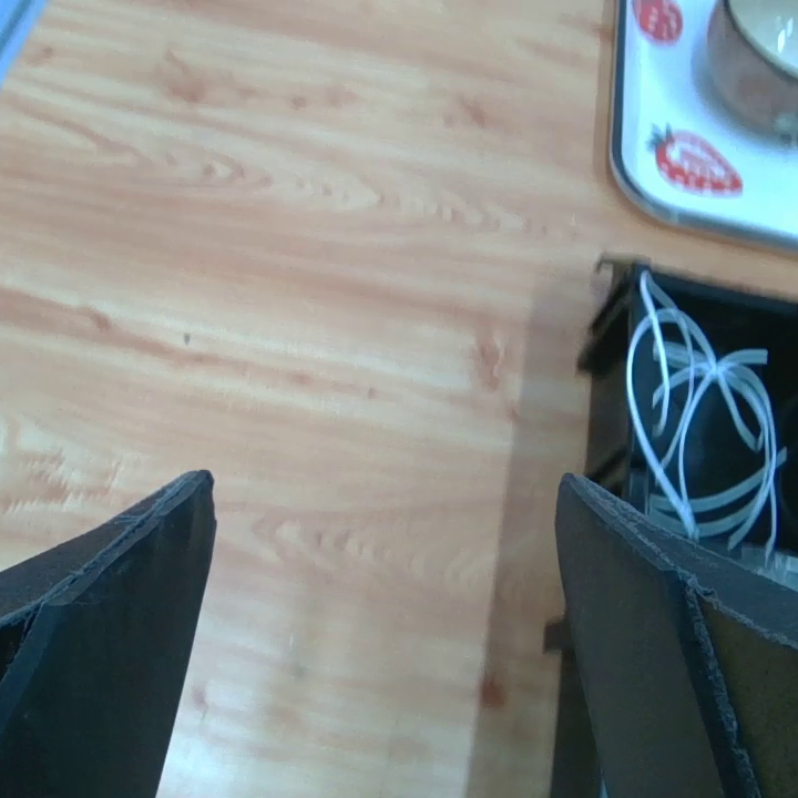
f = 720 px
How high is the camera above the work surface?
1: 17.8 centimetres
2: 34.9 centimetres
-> 2: 34.9 centimetres
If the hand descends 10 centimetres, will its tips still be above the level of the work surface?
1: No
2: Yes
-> 2: Yes
